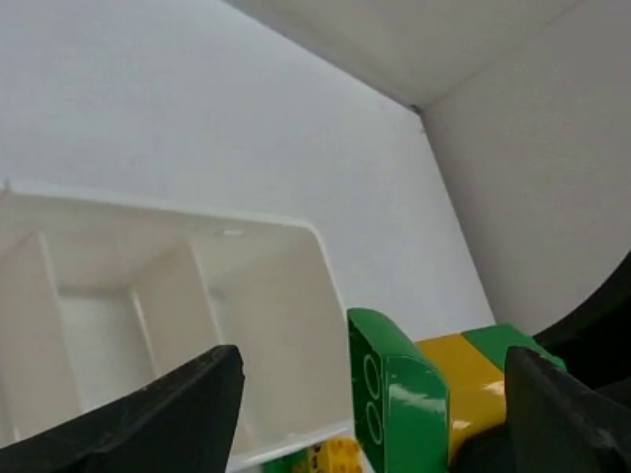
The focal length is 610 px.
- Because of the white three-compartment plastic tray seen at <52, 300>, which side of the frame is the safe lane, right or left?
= right
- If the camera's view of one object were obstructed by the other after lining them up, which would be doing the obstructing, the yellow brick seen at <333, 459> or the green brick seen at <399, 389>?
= the green brick
